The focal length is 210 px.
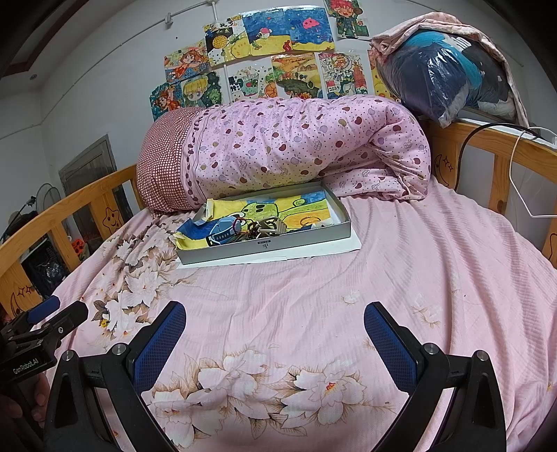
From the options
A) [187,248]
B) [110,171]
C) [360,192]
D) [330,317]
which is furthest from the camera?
[110,171]

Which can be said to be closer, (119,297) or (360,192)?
(119,297)

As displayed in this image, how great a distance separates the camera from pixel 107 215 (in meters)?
0.566

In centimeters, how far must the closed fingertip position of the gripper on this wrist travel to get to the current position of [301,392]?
11.4

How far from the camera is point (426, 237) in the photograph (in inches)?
11.97

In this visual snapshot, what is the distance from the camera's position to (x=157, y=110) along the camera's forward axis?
3.407 ft

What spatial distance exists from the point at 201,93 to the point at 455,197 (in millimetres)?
1331

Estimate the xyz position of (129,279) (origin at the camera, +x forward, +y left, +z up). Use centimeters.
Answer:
(37.3, 30.7, -7.8)

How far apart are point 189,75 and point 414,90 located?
47.79 inches

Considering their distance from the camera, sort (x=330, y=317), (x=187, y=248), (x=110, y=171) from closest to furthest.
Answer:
(x=330, y=317), (x=187, y=248), (x=110, y=171)

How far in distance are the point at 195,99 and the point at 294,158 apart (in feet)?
3.281

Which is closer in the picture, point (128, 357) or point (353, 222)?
point (128, 357)

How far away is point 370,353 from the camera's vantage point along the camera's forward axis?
7.22 inches

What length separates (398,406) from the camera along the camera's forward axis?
12.6 centimetres

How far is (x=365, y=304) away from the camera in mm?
245

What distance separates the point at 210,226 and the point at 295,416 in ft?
1.548

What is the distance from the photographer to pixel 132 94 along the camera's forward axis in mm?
956

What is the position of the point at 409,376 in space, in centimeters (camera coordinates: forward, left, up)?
(5.7, -5.1, -5.1)

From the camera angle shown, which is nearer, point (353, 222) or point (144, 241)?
point (353, 222)

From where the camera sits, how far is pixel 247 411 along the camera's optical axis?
15.6 centimetres

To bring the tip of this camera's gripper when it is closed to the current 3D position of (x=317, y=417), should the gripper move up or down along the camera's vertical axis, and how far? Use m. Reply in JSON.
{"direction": "down", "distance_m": 0.120}

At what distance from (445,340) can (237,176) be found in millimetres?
546

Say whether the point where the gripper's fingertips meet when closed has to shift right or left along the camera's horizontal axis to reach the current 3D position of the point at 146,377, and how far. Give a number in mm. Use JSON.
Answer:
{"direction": "left", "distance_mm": 52}

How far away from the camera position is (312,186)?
573 millimetres

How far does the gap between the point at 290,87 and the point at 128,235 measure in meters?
1.097

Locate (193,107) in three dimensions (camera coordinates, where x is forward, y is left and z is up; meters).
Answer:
(0.753, 0.356, 0.587)

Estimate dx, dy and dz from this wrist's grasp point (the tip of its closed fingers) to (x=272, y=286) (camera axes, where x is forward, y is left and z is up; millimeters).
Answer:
(184, 5, -29)
